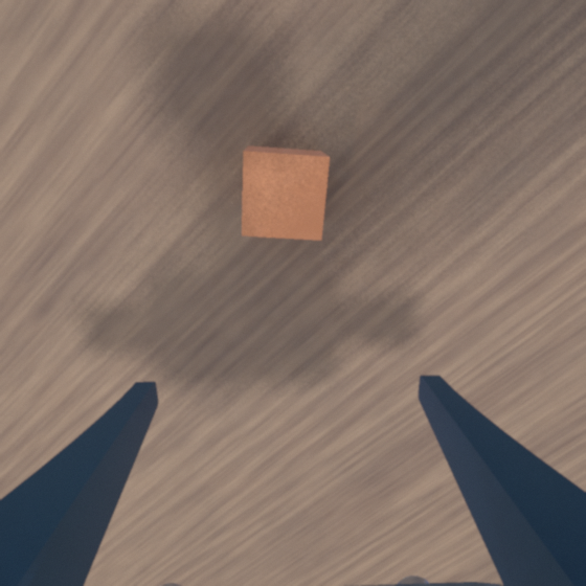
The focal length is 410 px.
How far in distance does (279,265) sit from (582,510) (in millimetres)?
147

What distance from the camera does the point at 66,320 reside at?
0.685 feet

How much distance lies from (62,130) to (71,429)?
0.161 m

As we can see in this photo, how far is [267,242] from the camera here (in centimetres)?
19.7

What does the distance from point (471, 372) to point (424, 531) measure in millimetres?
127

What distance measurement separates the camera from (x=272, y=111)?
0.574 ft

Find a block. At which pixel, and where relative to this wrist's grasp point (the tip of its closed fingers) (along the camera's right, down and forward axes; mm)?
(284, 193), offset (-2, -72, 11)

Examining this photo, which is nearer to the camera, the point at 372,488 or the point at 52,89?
the point at 52,89

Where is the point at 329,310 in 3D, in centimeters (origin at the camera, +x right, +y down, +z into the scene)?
(1.9, 0.9, 21.2)

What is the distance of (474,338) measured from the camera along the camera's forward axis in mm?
222

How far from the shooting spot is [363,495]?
0.866 feet

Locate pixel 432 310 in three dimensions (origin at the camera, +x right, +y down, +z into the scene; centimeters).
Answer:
(7.2, 0.9, 21.4)

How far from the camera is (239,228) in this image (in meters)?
0.194

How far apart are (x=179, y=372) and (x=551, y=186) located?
8.11 inches

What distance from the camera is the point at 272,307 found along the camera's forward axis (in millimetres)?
210

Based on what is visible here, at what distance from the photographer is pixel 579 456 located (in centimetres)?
25.8

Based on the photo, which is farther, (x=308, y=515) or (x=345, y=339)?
(x=308, y=515)

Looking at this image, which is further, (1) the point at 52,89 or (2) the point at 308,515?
(2) the point at 308,515
